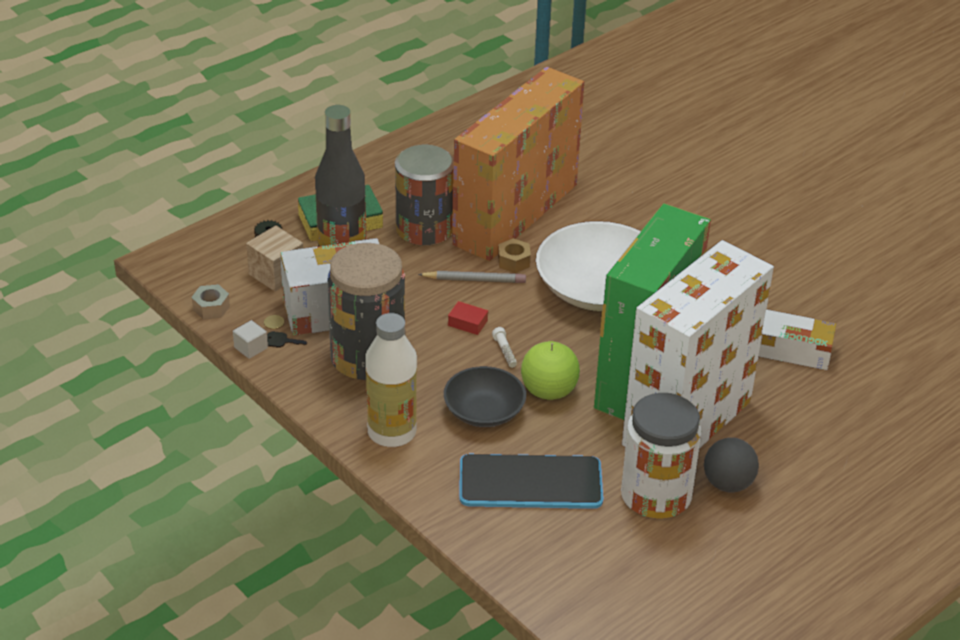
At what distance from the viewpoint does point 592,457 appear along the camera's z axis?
191.0 cm

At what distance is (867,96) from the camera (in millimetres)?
2487

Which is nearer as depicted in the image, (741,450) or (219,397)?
(741,450)

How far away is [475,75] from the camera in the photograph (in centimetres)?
375.5

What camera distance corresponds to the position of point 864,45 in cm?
259.2

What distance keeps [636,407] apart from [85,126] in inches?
81.75

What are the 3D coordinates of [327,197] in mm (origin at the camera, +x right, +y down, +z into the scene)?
(-181, -145, 2061)

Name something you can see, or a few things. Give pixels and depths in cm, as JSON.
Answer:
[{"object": "nut", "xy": [210, 302], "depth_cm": 207.6}]

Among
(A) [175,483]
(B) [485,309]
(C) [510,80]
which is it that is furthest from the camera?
(A) [175,483]

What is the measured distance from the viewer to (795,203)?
7.506 ft

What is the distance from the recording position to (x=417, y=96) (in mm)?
3687

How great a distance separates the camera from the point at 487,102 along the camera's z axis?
2452mm

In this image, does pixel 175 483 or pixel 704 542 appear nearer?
pixel 704 542

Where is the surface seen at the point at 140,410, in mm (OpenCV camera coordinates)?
(-574, 153, 2941)

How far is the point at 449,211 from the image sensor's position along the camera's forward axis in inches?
85.88

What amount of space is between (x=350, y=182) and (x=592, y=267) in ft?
1.08

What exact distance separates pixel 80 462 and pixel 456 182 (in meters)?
1.03

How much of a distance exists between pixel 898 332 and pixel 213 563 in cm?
114.9
